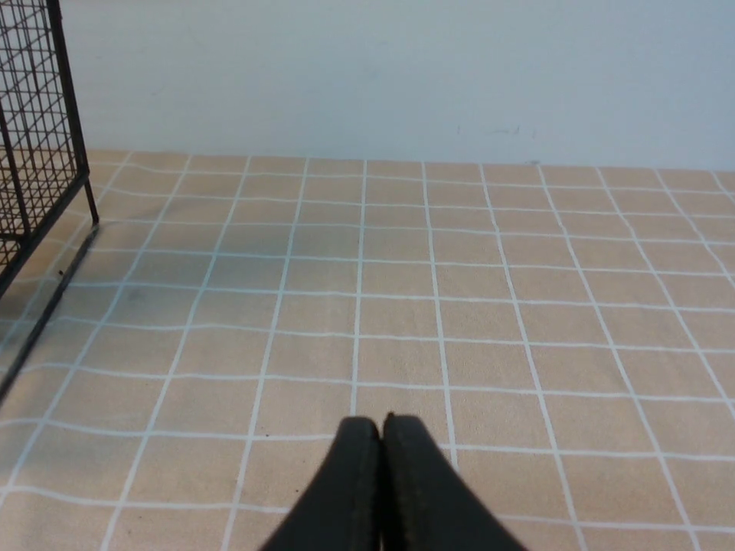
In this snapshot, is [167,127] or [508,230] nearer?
[508,230]

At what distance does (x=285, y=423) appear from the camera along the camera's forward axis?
33.3cm

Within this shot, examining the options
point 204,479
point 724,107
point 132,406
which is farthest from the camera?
point 724,107

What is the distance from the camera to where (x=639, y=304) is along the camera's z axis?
0.429m

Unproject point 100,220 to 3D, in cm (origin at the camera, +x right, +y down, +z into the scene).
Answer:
(-18.8, -3.9, 49.0)

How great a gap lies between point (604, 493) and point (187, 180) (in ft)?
1.267

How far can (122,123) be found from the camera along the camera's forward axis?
0.574 m

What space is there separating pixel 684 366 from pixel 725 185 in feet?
0.837

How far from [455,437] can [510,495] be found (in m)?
0.039

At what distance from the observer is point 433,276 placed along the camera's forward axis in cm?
44.5

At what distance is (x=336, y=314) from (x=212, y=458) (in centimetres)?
12.4

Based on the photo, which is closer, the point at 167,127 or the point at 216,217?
the point at 216,217

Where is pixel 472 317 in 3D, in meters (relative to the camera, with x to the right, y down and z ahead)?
(0.062, 0.025, 0.410)

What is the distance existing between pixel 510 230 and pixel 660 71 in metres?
0.180

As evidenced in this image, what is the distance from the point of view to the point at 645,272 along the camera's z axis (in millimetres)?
458

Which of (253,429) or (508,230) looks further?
(508,230)

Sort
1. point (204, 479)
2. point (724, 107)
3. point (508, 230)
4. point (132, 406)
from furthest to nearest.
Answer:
1. point (724, 107)
2. point (508, 230)
3. point (132, 406)
4. point (204, 479)

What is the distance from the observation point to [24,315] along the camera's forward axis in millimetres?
395

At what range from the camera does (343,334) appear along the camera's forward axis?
15.46 inches

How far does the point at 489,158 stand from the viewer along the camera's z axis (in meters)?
0.588

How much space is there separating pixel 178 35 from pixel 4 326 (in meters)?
0.261

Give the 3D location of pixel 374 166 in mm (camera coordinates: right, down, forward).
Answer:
(6, -91, 579)

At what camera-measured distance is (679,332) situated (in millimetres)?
406
